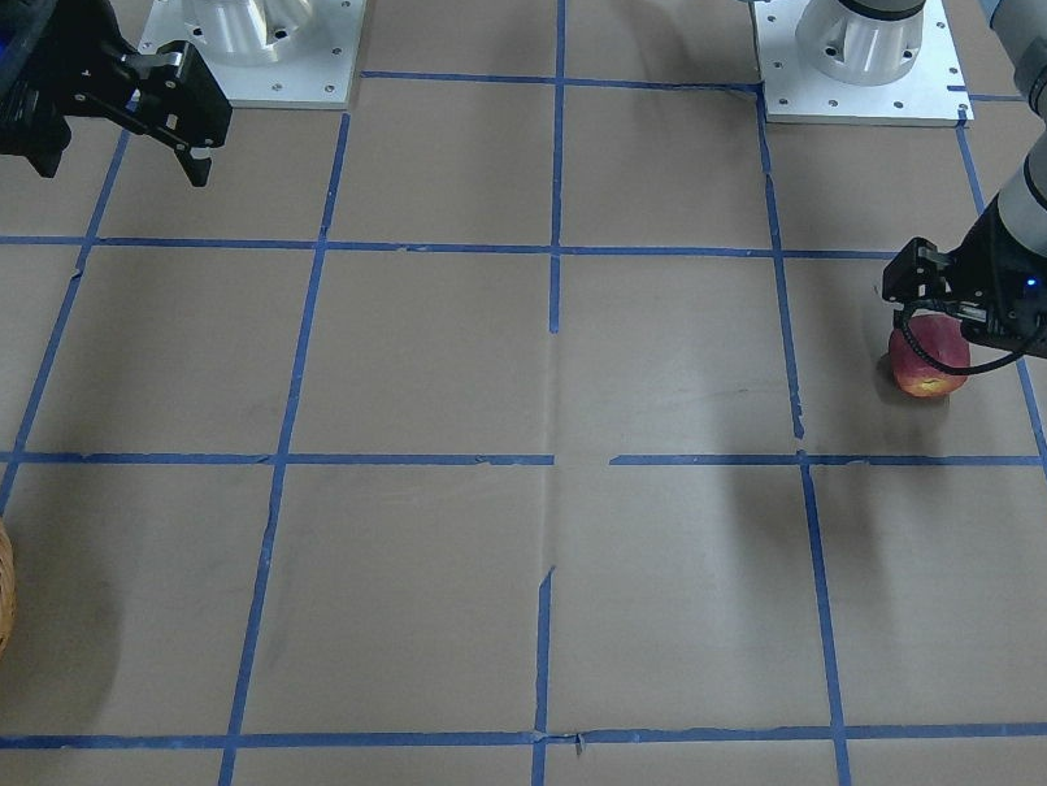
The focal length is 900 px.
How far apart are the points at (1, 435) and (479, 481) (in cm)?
44.3
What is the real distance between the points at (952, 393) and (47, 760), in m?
0.847
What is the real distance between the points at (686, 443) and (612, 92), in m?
0.459
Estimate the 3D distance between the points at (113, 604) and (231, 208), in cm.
42.0
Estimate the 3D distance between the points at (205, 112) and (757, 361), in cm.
57.3
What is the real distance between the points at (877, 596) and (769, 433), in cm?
17.6
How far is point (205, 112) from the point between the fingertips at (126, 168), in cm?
10.0
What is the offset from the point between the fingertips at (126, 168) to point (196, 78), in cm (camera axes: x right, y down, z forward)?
7.6, -3.8, -6.8
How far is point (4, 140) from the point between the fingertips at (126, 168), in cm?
16.8
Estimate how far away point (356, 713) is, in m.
0.736
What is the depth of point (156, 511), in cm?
80.9
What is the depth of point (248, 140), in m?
1.030
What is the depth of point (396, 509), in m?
0.826
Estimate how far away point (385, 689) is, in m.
0.747
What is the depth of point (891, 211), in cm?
102.5
